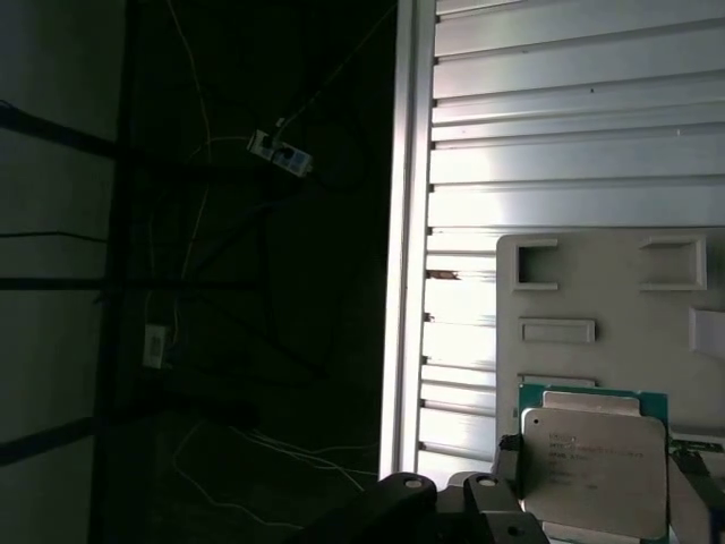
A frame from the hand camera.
Input: How far off is the cpu at x=595, y=469 from the surface at x=247, y=189, in inches? A rough figure will do.
Output: about 50 inches
Input: Depth reading at the ribbed metal table at x=566, y=113, in inches? A rough figure will do.
Output: about 13 inches
Input: Could you estimate how far the surface at x=322, y=158 is from the camera, in inches? A rough figure will do.
Output: about 48 inches
